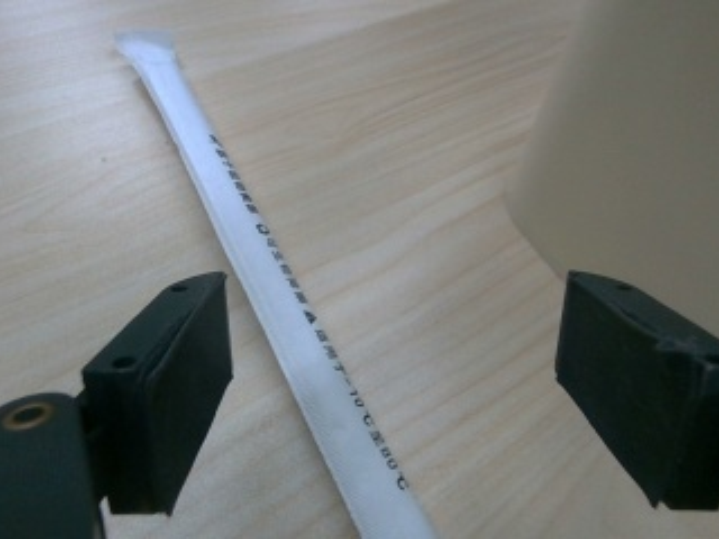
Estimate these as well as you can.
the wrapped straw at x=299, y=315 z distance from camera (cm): 14.8
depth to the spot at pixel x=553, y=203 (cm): 16.0
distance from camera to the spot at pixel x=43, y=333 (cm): 14.8
